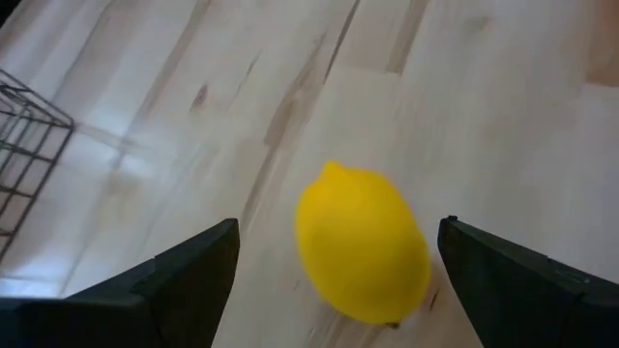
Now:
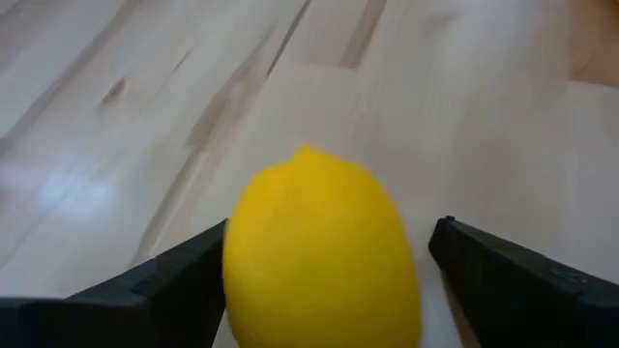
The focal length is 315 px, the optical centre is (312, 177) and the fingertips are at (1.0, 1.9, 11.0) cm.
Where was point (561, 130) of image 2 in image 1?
[569, 130]
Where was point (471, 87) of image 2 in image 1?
[497, 89]
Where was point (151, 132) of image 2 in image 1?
[235, 132]
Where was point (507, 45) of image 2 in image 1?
[533, 49]
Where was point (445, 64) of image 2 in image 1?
[476, 67]
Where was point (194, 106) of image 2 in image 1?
[267, 109]
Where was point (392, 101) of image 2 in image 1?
[428, 103]
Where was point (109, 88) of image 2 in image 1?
[196, 92]
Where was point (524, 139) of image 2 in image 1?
[536, 138]
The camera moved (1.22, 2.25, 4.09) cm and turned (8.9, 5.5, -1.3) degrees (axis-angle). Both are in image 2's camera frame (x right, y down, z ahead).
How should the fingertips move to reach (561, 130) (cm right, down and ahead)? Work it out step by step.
Match in image 1: (569, 130)
Lens distortion: small
Corrected for the turn = (569, 130) rotated by (-8.9, -5.5, 1.3) degrees = (521, 186)
Disparity in y = 186 - 130 = 56 px
Pixels from centre = 186 - 177 = 9 px
Depth = (focal length · move down - pixels from centre · move ahead) / disparity = (315 · 2.25 - 9 · 4.09) / 56 = (708.75 - 36.81) / 56 = 671.94 / 56 = 12.0 cm
Right of the camera = (x - centre x) · depth / focal length = (561 - 312) · 12.0 / 315 = 9.5 cm
Down from the camera = (y - centre y) · depth / focal length = (130 - 177) · 12.0 / 315 = -1.8 cm
From the fingertips = (right, down, depth) - fingertips = (9.5, -1.8, 12.0) - (1.0, 1.9, 11.0) = (8.5, -3.7, 1.0) cm
Between the fingers? no
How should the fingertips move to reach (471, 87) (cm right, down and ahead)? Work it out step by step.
Match in image 1: (497, 89)
Lens distortion: small
Corrected for the turn = (497, 89) rotated by (-8.9, -5.5, 1.3) degrees = (455, 146)
Disparity in y = 146 - 87 = 59 px
Pixels from centre = 146 - 177 = -31 px
Depth = (focal length · move down - pixels from centre · move ahead) / disparity = (315 · 2.25 - (-31) · 4.09) / 59 = (708.75 - (-126.79)) / 59 = 835.54 / 59 = 14.2 cm
Right of the camera = (x - centre x) · depth / focal length = (471 - 312) · 14.2 / 315 = 7.2 cm
Down from the camera = (y - centre y) · depth / focal length = (87 - 177) · 14.2 / 315 = -4.1 cm
From the fingertips = (right, down, depth) - fingertips = (7.2, -4.1, 14.2) - (1.0, 1.9, 11.0) = (6.2, -6.0, 3.2) cm
Between the fingers? no
